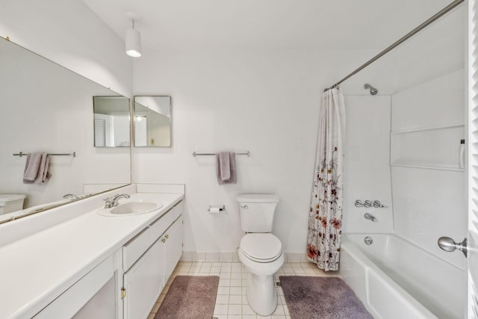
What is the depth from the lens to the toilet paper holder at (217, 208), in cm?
203.1
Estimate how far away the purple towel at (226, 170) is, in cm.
195.2
